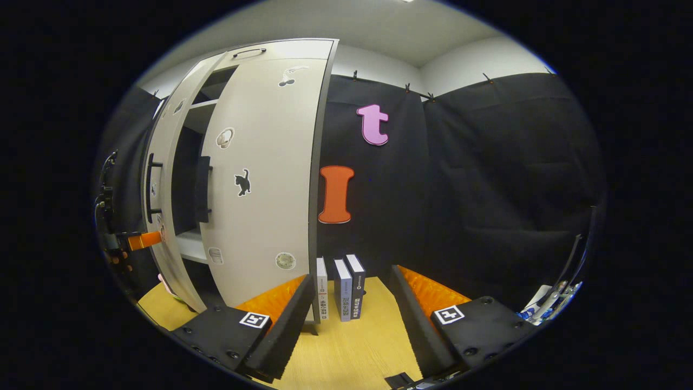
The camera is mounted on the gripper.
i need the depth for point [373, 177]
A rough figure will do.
0.87 m
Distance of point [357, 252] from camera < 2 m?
yep
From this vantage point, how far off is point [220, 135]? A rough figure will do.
0.27 m
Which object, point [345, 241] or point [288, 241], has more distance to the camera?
point [345, 241]
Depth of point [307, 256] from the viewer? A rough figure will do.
0.34 m
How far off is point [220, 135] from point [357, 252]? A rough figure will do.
0.82 m
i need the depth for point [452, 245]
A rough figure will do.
0.76 m
